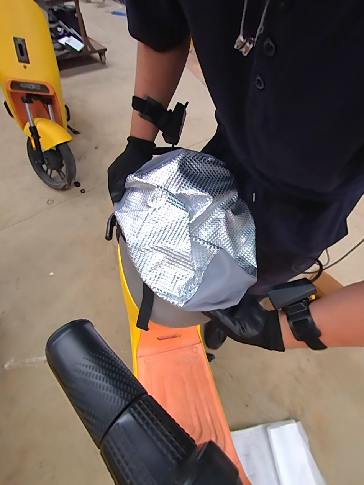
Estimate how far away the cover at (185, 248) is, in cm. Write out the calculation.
Edges: (184, 148), (184, 327)
Actual size ≈ 34.8 cm
Size in pixels = 327 − 148 = 179 px
Focal length ≈ 220 px
Distance from the camera = focal length × actual size ÷ size in pixels = 220 × 34.8 ÷ 179 = 42.8 cm
